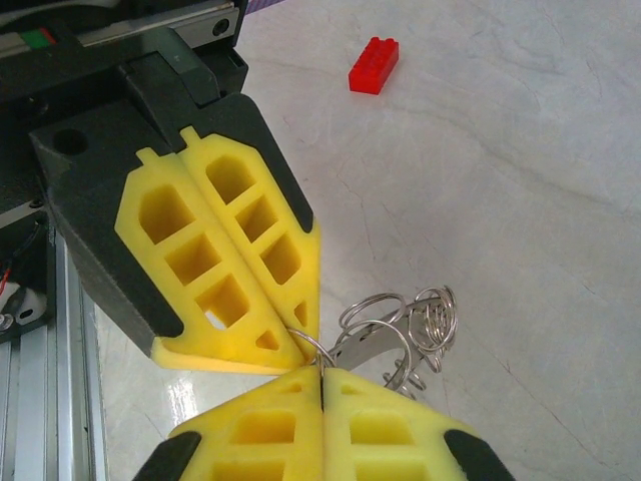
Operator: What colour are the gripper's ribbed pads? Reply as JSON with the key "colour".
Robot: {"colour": "yellow"}
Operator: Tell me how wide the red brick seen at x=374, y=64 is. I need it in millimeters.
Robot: 36
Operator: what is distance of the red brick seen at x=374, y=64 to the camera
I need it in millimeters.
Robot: 393
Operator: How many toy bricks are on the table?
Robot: Just one
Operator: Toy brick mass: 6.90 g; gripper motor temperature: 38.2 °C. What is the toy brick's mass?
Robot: 6.90 g
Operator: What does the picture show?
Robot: Yellow and black robot gripper fingers hold a metal whisk-like object with wire loops above a pale marbled surface, with a small toy brick nearby.
